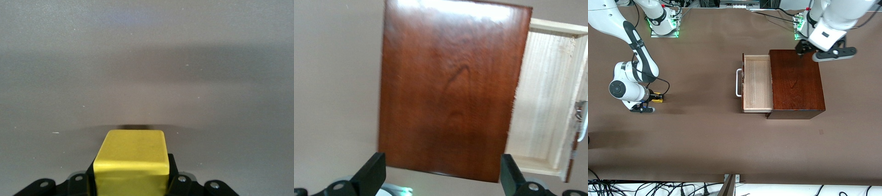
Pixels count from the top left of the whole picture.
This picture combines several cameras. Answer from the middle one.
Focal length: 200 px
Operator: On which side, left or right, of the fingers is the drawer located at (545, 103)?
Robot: right
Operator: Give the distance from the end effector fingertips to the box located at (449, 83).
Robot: 20.2 centimeters
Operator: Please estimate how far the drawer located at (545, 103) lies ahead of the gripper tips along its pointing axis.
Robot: 28.9 centimeters
